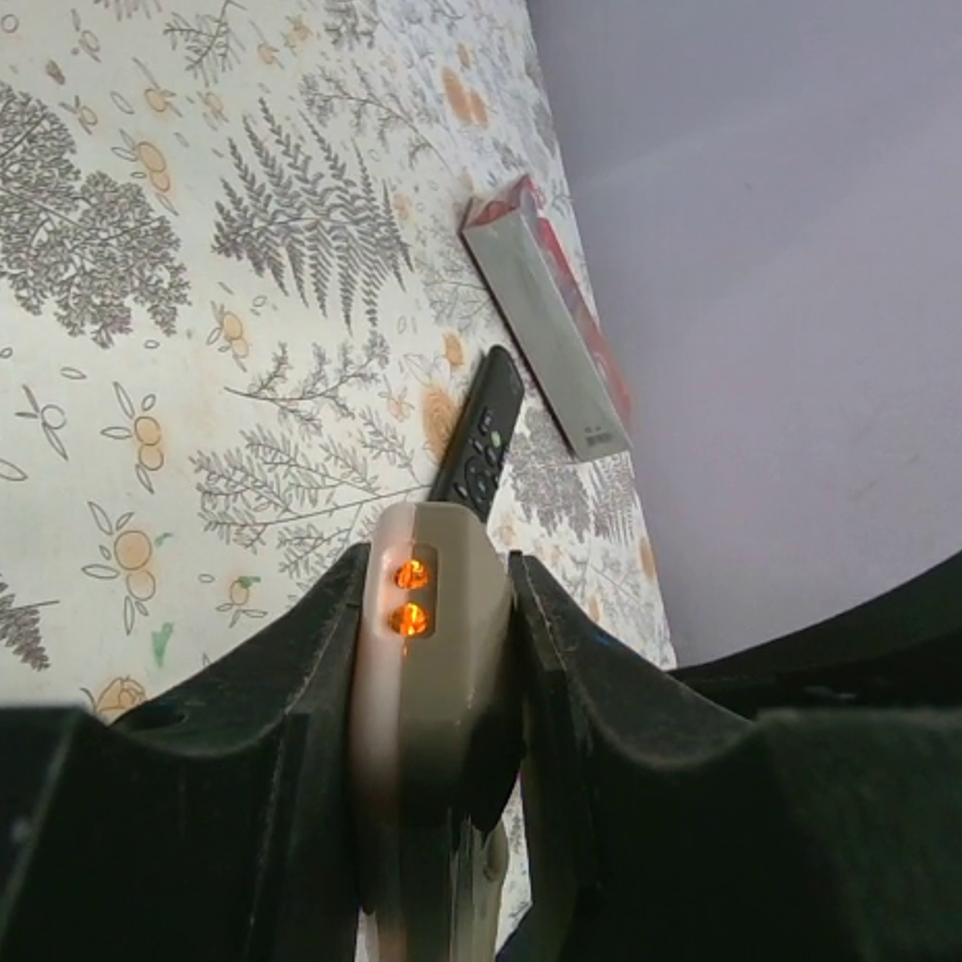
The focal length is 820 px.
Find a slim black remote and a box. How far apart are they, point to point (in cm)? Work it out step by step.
Slim black remote: at (467, 475), depth: about 39.6 cm
Box: at (519, 256), depth: about 49.4 cm
Difference across the image: about 13.7 cm
Depth difference = 49.4 - 39.6 = 9.8 cm
Total distance = sqrt(difference across the image^2 + depth difference^2) = sqrt(13.7^2 + 9.8^2) = 16.8 cm
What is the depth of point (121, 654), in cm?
21.4
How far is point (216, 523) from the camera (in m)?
0.26
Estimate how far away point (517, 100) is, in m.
0.67
